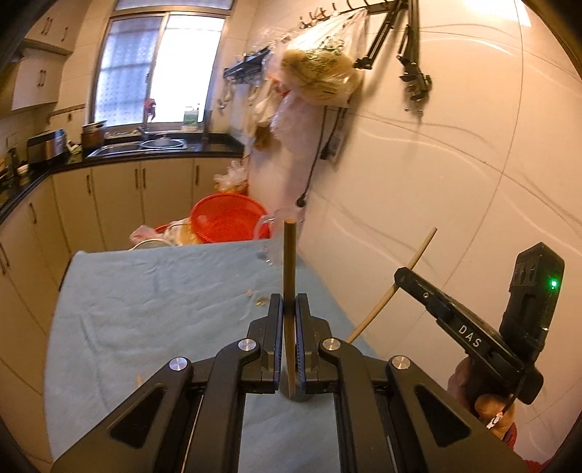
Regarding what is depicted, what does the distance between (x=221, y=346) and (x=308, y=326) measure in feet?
1.181

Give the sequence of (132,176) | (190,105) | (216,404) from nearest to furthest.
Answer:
(216,404) < (132,176) < (190,105)

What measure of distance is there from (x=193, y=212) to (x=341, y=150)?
0.619 meters

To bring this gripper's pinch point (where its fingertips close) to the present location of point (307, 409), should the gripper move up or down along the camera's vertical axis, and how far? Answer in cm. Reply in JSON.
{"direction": "down", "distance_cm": 25.4}

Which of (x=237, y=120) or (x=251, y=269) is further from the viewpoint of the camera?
(x=237, y=120)

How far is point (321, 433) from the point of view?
269mm

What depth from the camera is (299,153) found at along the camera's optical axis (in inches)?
28.53

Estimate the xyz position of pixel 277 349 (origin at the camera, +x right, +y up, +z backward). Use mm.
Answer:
(-4, -39, -75)

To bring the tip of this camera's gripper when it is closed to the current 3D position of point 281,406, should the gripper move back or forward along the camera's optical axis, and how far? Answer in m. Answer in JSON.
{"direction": "forward", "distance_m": 0.174}

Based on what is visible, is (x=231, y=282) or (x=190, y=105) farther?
(x=190, y=105)

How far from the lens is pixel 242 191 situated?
1350 mm

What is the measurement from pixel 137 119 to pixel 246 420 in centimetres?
218.1

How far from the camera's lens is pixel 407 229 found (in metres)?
0.475

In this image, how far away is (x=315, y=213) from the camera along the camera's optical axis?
79.0 cm

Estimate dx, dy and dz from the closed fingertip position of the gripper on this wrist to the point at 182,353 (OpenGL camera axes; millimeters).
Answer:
(-195, -171, -211)

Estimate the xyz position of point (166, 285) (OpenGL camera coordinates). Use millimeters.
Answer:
(-289, -101, -468)

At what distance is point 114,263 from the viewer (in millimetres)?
462

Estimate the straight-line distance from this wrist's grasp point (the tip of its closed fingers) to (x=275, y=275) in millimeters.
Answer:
465

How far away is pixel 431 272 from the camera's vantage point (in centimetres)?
42.2

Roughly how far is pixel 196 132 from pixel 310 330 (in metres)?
2.008

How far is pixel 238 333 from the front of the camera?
1.368ft

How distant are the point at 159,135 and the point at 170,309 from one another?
1648mm

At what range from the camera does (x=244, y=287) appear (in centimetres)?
53.0

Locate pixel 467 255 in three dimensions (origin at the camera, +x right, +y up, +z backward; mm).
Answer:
(358, -27, -342)

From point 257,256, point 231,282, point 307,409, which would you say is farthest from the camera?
point 257,256

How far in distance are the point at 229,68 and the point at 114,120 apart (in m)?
1.108
